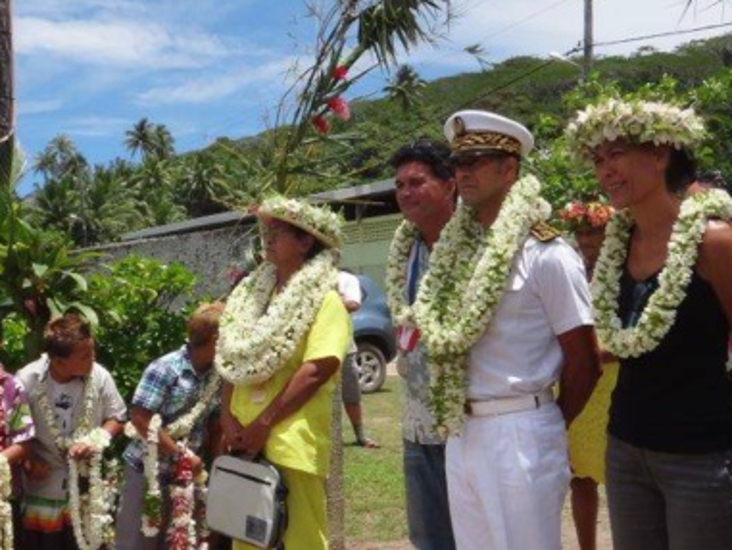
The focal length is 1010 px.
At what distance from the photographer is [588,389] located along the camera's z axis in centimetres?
344

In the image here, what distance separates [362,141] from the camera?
218 inches

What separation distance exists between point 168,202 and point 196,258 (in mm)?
38479

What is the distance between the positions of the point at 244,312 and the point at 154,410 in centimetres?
82

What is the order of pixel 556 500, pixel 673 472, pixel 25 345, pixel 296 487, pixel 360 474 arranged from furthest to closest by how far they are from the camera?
1. pixel 360 474
2. pixel 25 345
3. pixel 296 487
4. pixel 556 500
5. pixel 673 472

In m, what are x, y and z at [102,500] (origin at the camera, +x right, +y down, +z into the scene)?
(-1.24, 1.07, 4.69)

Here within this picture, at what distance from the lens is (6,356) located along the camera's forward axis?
5.41 metres

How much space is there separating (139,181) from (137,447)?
45.0 metres

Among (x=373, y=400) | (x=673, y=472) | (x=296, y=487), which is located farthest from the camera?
(x=373, y=400)

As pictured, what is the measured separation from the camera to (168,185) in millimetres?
49612

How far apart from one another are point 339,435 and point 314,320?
1572 mm

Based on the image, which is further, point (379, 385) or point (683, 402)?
point (379, 385)

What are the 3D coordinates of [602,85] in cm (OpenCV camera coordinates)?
(159, -128, 692)

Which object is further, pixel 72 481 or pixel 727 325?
pixel 72 481

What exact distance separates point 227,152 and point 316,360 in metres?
1.92

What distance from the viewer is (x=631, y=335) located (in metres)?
2.86

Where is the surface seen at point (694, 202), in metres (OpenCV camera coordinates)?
(0.91, -0.20, 2.85)

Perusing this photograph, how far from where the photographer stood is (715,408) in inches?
111

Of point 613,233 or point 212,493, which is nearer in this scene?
point 613,233

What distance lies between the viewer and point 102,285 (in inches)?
217

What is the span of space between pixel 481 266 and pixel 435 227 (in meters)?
0.61

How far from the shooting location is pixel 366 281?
1357cm

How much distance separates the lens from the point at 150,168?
49938 mm
